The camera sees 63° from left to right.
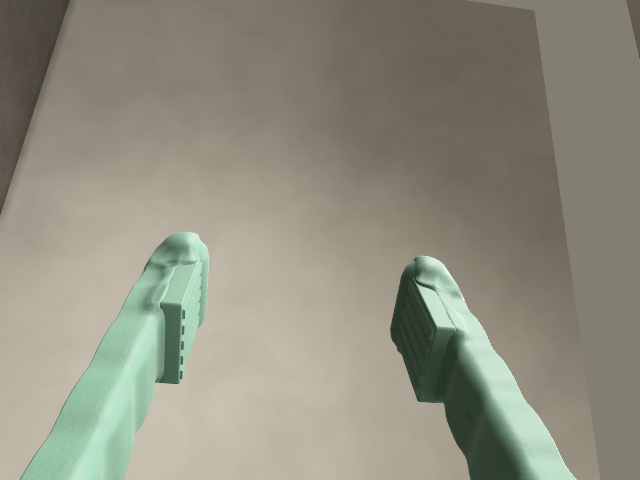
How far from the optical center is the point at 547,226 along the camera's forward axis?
9.840 feet

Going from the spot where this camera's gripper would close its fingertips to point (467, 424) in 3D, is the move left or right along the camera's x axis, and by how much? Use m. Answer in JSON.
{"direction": "right", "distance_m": 0.041}

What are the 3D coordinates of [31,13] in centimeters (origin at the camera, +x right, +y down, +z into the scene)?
(-149.1, -117.1, 272.7)

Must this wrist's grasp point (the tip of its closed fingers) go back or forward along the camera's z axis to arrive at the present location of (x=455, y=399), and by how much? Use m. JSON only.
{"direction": "back", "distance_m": 0.042}

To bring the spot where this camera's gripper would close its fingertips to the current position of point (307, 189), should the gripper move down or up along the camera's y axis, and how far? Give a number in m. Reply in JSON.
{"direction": "up", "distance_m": 0.294}

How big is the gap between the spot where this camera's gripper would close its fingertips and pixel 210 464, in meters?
2.388

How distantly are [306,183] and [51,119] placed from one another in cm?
142.0

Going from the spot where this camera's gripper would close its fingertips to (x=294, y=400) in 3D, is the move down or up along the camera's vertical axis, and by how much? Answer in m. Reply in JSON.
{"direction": "down", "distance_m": 0.730}

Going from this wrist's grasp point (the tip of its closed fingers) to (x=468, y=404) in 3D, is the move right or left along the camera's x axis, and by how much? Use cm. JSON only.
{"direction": "right", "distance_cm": 4.1}

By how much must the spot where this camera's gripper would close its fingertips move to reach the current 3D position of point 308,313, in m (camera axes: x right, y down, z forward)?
(-0.052, 0.348, 2.449)

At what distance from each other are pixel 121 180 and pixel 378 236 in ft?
4.560

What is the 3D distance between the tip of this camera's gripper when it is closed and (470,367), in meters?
0.065

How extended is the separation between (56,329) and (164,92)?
1419mm

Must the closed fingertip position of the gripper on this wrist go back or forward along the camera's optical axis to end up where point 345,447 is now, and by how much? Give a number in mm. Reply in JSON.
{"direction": "forward", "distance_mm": 2231}

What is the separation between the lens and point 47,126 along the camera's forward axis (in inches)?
111.55

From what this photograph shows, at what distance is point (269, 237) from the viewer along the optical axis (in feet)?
9.034

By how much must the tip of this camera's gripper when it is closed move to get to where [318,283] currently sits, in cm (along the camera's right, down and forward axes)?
(-0.2, 20.5, 251.6)

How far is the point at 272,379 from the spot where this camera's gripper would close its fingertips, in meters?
2.401

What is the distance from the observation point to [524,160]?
10.354ft

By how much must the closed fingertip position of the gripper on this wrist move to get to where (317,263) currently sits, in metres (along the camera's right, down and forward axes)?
(-0.007, 0.104, 2.557)
